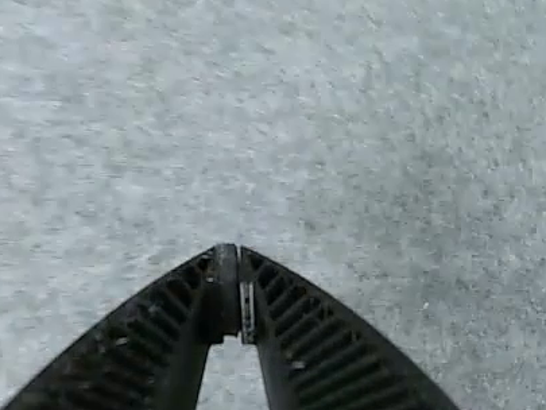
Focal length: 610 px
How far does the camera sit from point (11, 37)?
Looks like 30.8 centimeters.
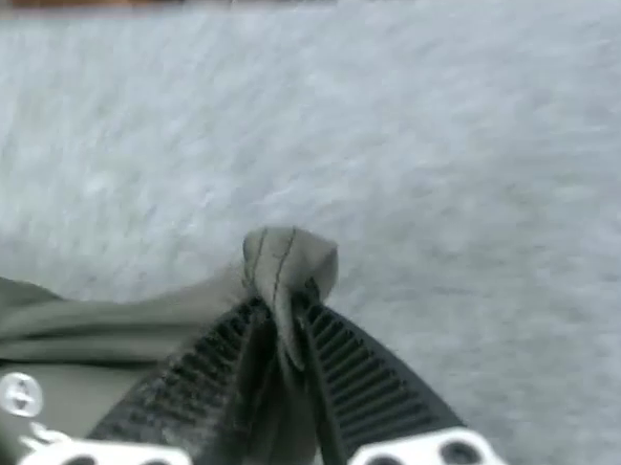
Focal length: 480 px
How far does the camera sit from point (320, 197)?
Looks like 24.9 centimeters.
